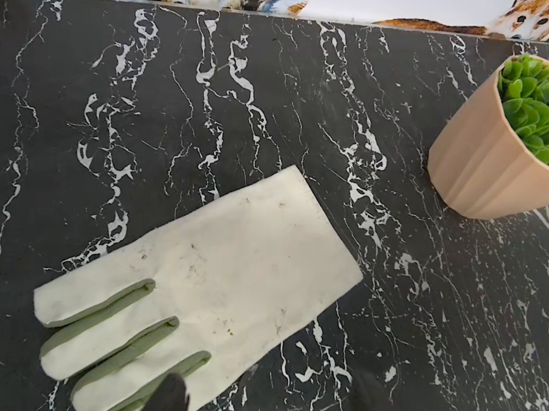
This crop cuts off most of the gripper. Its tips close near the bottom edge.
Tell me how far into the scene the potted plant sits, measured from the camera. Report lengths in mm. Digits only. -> 287
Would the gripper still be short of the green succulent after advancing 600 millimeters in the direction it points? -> no
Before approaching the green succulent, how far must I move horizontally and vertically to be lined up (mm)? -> right by 238 / up by 10
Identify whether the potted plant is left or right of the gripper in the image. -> right
